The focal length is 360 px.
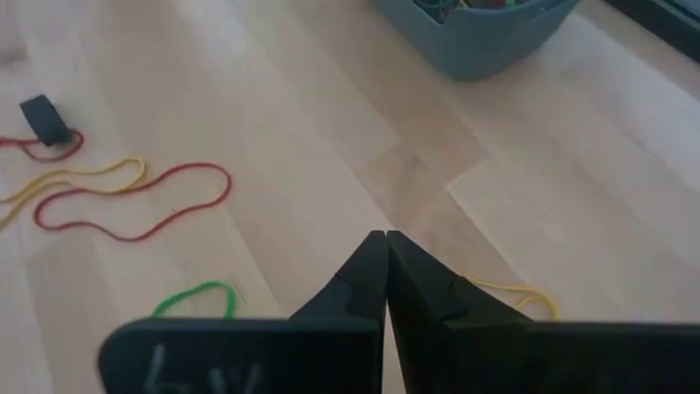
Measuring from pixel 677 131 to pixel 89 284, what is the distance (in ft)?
1.442

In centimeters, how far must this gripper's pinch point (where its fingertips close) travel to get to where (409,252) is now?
2.0

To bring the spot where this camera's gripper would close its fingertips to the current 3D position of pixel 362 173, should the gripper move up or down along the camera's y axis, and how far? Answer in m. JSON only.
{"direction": "up", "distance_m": 0.035}

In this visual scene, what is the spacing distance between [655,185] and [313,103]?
0.260m

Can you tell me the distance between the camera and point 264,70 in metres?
0.313

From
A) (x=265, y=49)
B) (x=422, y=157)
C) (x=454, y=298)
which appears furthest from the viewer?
(x=265, y=49)

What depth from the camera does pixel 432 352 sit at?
0.067 metres

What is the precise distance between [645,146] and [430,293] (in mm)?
287

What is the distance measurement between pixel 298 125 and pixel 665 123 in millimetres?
284

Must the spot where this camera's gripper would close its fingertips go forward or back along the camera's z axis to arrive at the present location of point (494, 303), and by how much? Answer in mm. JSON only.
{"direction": "back", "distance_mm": 44}

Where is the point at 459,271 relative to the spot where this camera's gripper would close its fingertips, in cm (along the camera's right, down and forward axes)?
(6.1, 3.1, 12.2)

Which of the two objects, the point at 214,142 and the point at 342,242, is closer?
the point at 342,242

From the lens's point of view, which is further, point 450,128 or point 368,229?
point 450,128

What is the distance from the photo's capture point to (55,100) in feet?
1.024

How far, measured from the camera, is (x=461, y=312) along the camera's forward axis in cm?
6.1

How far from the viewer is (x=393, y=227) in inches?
9.69

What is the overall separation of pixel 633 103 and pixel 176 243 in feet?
1.194

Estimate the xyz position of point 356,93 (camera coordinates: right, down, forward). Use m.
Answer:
(0.005, -0.086, 0.297)

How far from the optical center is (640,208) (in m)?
0.242

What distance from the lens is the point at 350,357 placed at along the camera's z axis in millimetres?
34

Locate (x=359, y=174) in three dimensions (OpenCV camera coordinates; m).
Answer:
(0.007, -0.016, 0.265)

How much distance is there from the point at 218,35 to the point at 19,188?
20.7cm

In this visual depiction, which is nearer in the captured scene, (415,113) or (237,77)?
(415,113)

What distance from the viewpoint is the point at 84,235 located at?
10.08 inches

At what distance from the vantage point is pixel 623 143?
0.263m

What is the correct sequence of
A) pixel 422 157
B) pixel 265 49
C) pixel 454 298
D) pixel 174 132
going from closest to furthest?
pixel 454 298
pixel 422 157
pixel 174 132
pixel 265 49

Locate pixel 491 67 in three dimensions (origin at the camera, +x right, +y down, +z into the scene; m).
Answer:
(0.111, -0.101, 0.276)
